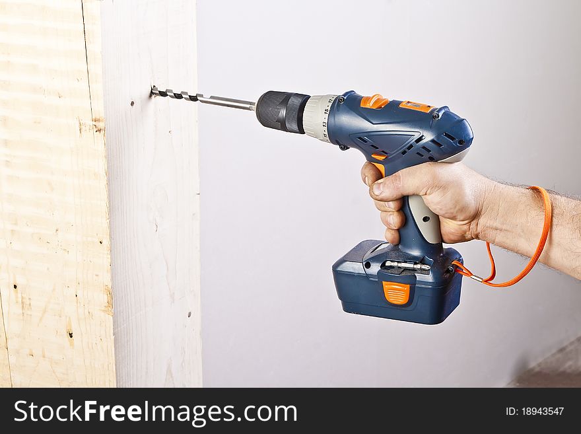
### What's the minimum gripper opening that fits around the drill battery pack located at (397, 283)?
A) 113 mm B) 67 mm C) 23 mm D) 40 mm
B)

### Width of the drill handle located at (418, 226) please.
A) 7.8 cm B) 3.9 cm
B)

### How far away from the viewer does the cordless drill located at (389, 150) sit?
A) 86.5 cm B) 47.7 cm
A)

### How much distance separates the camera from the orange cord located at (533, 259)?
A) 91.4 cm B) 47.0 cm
A)

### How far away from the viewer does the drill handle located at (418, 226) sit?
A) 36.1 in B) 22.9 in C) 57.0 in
A)

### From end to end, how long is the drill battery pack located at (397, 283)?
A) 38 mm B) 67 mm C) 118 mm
C)

